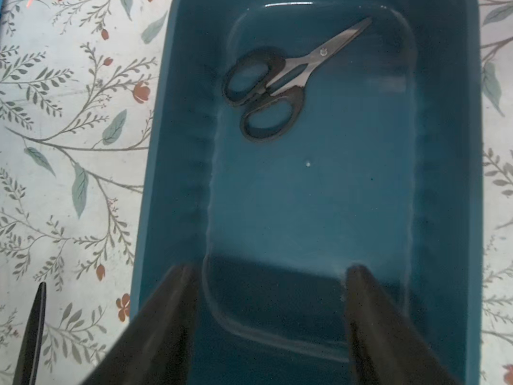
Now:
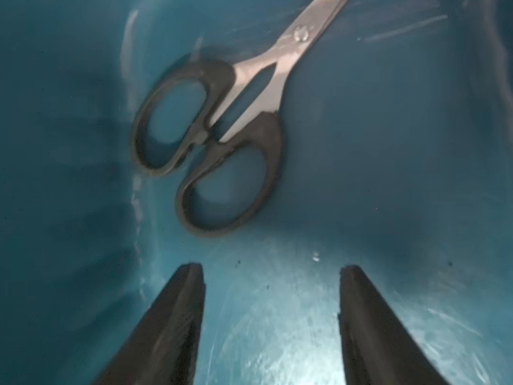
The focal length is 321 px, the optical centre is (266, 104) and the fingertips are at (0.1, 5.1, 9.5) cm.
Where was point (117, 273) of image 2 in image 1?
[203, 149]
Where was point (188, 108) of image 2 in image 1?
[255, 75]
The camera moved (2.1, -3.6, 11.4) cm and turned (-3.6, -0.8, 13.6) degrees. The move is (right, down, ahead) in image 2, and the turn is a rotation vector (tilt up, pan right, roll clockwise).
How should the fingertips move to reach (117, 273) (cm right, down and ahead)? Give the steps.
In image 1: (203, 149)
Lens distortion: small
Corrected for the turn = (203, 149) rotated by (3.6, 0.8, -13.6) degrees = (218, 142)
Disparity in y = 142 - 273 = -131 px
Pixels from centre = 142 - 104 = 38 px
Depth = (focal length · move down - pixels from centre · move ahead) / disparity = (321 · (-3.6) - 38 · 11.4) / (-131) = (-1155.6 - 433.2) / (-131) = -1588.8 / (-131) = 12.1 cm
Right of the camera ≈ -5.6 cm
Down from the camera ≈ 6.0 cm
Offset = (right, down, depth) - fingertips = (-5.6, 6.0, 12.1) - (0.1, 5.1, 9.5) = (-5.7, 0.9, 2.6) cm
Is that point where the fingertips would close? no
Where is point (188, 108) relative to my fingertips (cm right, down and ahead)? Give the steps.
In image 1: (255, 75)
Lens distortion: small
Corrected for the turn = (255, 75) rotated by (3.6, 0.8, -13.6) degrees = (250, 58)
Disparity in x = 250 - 188 = 62 px
Pixels from centre = 250 - 266 = -16 px
Depth = (focal length · move right - pixels from centre · move ahead) / disparity = (321 · 2.1 - (-16) · 11.4) / 62 = (674.1 - (-182.4)) / 62 = 856.5 / 62 = 13.8 cm
Right of the camera = (x - centre x) · depth / focal length = (188 - 266) · 13.8 / 321 = -3.4 cm
Down from the camera = (y - centre y) · depth / focal length = (108 - 104) · 13.8 / 321 = 0.2 cm
Offset = (right, down, depth) - fingertips = (-3.4, 0.2, 13.8) - (0.1, 5.1, 9.5) = (-3.5, -4.9, 4.3) cm
Is that point where the fingertips would close? no
